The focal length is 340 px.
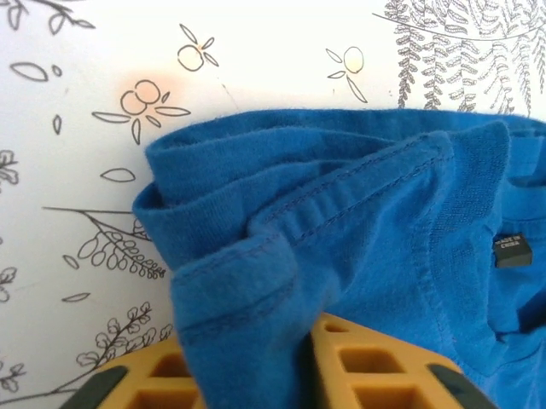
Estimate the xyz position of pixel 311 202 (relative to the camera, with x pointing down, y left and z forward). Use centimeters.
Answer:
(-0.1, -1.0, 7.7)

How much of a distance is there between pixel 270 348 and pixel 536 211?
15.3cm

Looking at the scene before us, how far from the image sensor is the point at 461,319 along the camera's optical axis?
120 mm

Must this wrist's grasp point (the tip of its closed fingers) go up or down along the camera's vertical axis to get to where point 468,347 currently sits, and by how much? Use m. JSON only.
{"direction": "down", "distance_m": 0.020}

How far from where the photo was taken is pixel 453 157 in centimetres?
9.7

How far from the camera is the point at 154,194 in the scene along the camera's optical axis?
7.4cm

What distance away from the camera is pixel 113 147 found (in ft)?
0.23

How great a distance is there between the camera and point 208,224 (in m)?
0.07

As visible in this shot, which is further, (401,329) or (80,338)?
(401,329)

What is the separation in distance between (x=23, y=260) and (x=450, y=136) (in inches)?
4.33

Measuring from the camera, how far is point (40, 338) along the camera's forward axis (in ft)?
0.22

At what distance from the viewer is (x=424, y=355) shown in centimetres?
6.6

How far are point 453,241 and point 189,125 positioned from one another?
8.9cm

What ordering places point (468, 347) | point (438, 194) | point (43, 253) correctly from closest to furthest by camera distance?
point (43, 253), point (438, 194), point (468, 347)

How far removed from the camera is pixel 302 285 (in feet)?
0.24

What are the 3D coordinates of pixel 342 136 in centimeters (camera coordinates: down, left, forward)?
(-1.9, -2.0, 9.4)

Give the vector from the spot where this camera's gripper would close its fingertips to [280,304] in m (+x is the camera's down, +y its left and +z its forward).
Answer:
(-0.016, 0.000, -0.031)

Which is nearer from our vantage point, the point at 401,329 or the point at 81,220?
the point at 81,220

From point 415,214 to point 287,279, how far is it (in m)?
0.05

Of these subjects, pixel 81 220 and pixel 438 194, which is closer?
pixel 81 220

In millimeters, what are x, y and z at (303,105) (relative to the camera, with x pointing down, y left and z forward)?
(-28, -10, 95)

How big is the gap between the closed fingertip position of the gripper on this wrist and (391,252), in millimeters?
40

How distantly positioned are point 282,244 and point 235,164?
0.02m

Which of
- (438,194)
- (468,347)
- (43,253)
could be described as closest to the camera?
(43,253)

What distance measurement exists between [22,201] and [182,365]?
0.05 meters

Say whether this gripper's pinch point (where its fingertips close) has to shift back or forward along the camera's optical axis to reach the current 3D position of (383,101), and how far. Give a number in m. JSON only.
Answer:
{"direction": "forward", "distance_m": 0.019}

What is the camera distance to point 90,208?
0.227 ft
